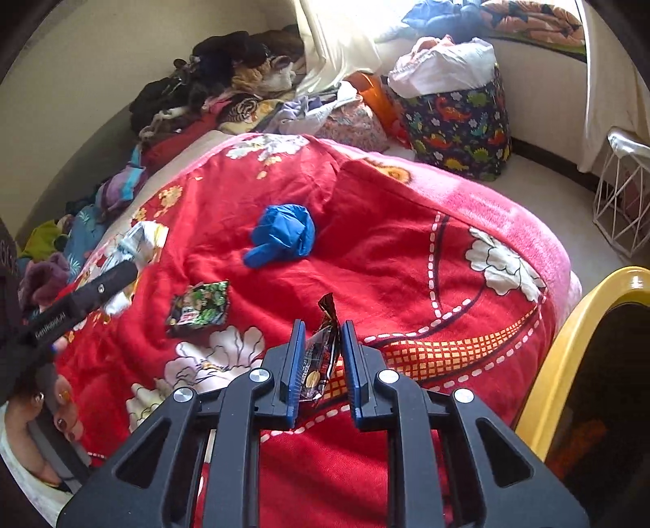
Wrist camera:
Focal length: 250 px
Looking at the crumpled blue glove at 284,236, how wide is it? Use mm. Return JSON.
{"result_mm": 62}
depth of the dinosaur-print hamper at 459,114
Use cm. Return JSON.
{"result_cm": 71.4}
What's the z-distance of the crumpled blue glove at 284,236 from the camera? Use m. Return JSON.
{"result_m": 0.213}
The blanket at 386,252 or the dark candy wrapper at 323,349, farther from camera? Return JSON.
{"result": "blanket"}
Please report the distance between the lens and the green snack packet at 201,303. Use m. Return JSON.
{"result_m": 0.208}
